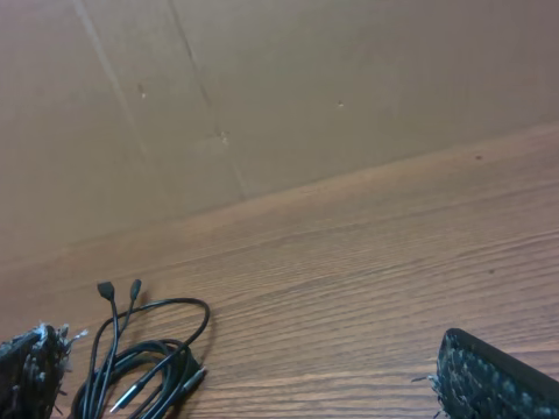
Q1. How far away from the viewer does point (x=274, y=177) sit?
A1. ~639 mm

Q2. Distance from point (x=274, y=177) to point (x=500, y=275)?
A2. ~378 mm

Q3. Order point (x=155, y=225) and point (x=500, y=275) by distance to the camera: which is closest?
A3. point (x=500, y=275)

